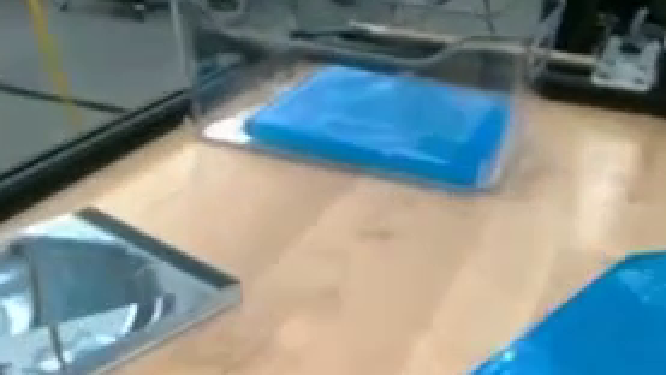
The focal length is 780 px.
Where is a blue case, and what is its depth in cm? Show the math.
Pixel: (412, 128)
Endpoints: (275, 100), (503, 147)
Size in pixels = sqrt((503 - 275)^2 + (147 - 100)^2) = 233 px
True size: about 17.2 cm
Depth = focal length * true size / size in pixels = 780 * 17.2 / 233 = 57.6 cm
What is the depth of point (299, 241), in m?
0.44
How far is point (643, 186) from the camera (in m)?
0.55
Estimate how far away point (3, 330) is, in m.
0.34
